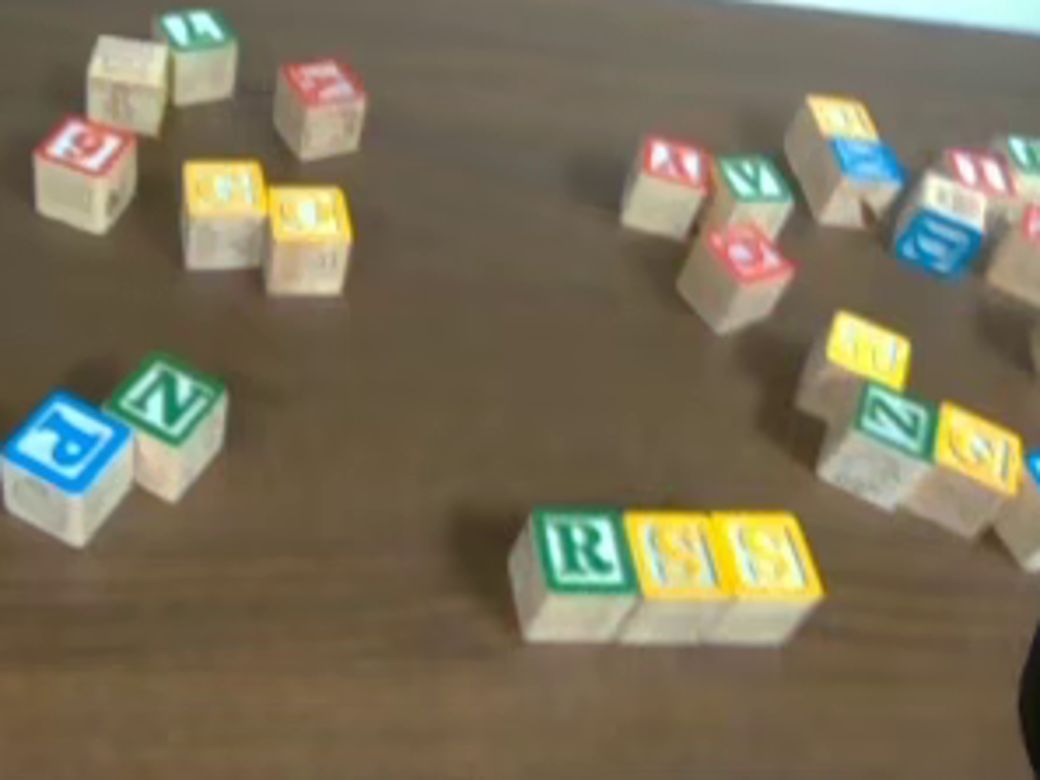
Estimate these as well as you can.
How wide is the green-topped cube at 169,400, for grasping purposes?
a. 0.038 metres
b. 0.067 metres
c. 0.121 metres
a
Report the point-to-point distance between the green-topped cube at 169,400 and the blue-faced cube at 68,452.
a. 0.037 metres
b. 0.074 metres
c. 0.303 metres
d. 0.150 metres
a
